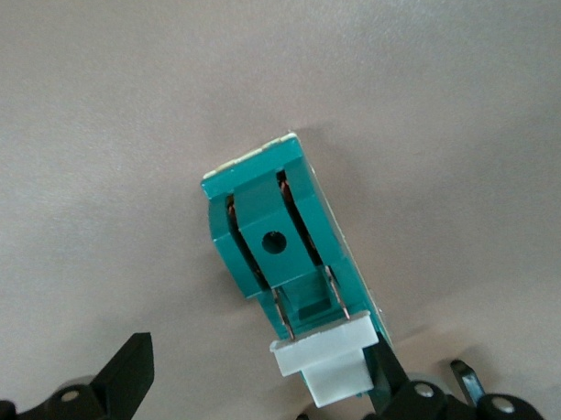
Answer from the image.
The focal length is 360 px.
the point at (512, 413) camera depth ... 9.1 centimeters
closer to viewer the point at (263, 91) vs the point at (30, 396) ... the point at (263, 91)
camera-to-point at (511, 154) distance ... 15.9 centimeters
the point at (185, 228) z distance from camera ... 17.2 centimeters
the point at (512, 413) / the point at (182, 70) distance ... 16.4 centimeters
